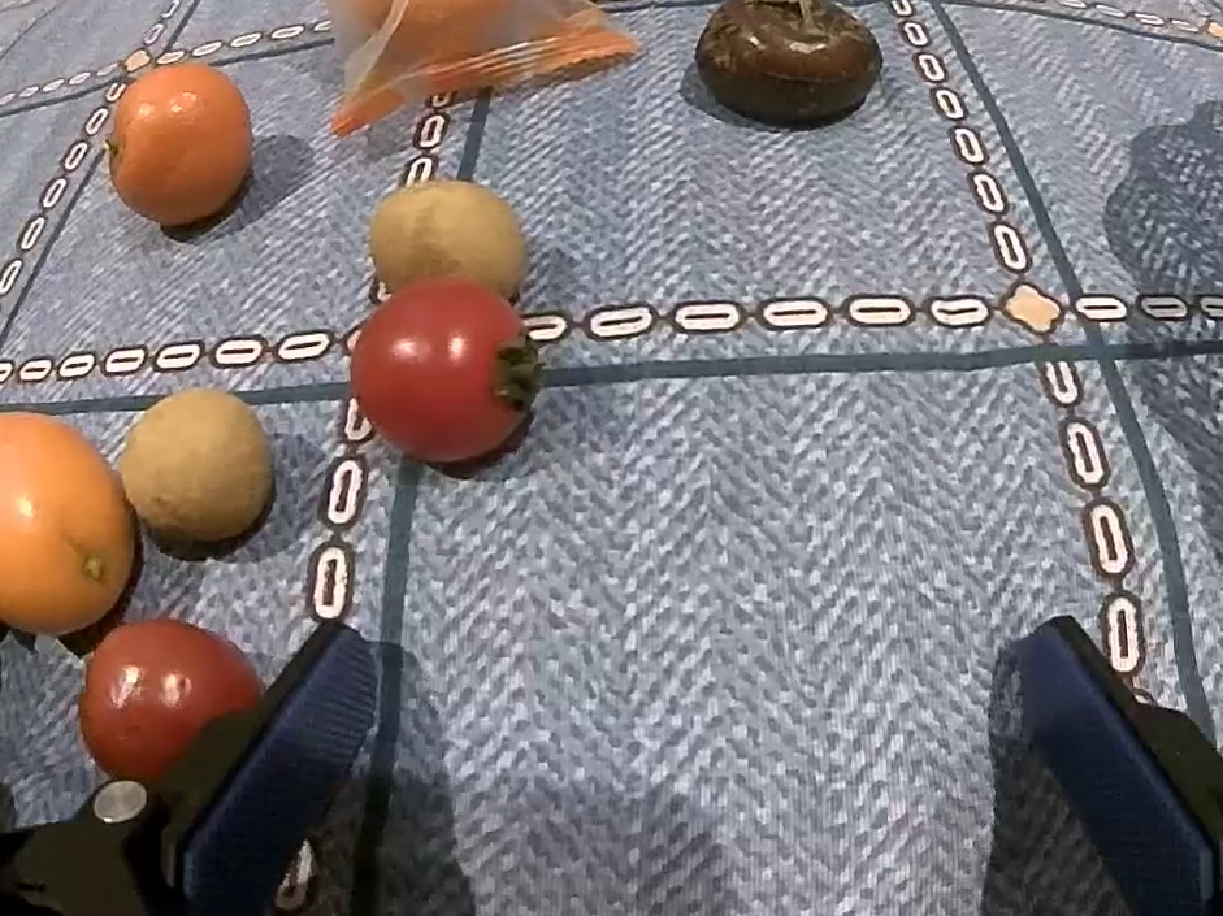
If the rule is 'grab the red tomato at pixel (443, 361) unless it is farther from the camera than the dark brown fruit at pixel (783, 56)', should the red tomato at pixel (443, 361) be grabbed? yes
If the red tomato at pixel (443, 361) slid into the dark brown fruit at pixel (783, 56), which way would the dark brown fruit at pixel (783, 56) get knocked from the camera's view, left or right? right
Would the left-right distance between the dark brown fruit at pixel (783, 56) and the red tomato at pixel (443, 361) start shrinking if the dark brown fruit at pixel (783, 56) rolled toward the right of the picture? no
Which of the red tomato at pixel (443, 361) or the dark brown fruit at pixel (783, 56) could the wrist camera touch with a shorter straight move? the red tomato
